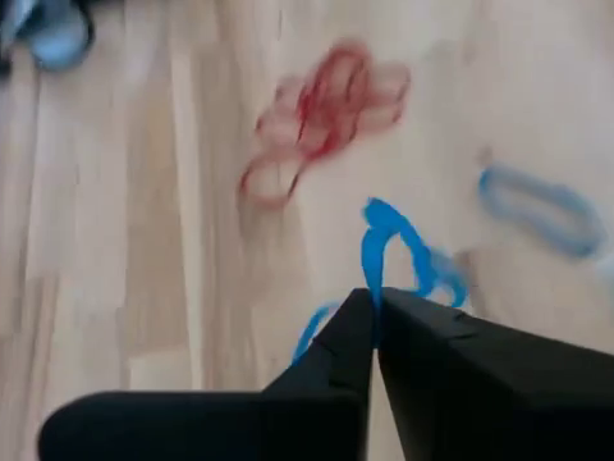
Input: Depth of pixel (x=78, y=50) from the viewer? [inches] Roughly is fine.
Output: 16 in
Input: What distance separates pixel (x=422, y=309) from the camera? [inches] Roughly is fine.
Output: 3 in
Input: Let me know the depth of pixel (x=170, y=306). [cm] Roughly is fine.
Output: 29 cm
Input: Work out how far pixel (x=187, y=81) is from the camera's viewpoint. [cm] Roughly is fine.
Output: 35 cm
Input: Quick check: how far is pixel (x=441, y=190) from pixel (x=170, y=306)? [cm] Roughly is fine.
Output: 20 cm
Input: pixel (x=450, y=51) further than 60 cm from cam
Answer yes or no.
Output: no
